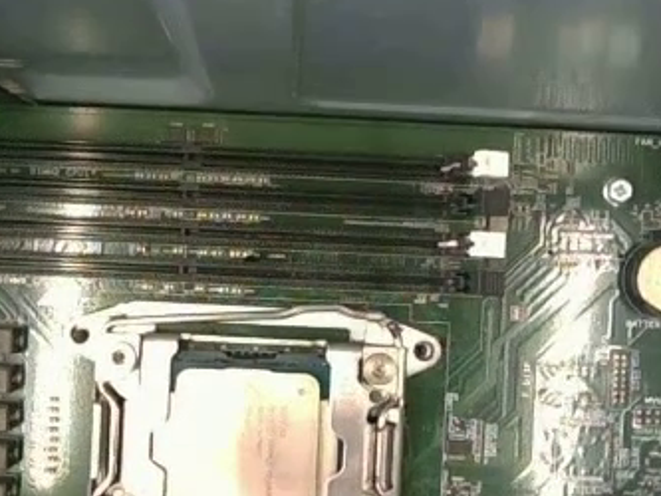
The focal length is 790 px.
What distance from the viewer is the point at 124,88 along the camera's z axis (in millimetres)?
207

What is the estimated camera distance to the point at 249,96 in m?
0.205

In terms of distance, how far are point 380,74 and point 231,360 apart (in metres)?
0.084

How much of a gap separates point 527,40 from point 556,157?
0.240 feet

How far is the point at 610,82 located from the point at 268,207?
90 millimetres

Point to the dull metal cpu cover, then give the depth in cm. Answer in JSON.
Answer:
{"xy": [376, 447], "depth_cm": 20.9}

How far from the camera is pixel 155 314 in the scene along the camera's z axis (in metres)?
0.212

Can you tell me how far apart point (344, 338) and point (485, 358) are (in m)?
0.040

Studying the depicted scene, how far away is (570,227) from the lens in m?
0.222

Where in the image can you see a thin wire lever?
[255,314]

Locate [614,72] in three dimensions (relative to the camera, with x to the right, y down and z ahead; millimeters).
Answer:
(61, -38, 174)

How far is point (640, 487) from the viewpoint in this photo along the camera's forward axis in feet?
0.722

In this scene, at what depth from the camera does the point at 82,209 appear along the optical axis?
0.694 feet

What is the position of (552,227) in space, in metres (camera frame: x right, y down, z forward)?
(0.061, -0.006, 0.221)

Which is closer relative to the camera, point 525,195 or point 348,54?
point 348,54

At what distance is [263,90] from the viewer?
7.80 inches

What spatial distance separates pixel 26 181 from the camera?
211 mm

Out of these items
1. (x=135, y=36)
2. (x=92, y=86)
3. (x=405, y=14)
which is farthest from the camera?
(x=92, y=86)

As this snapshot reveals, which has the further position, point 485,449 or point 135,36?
point 485,449
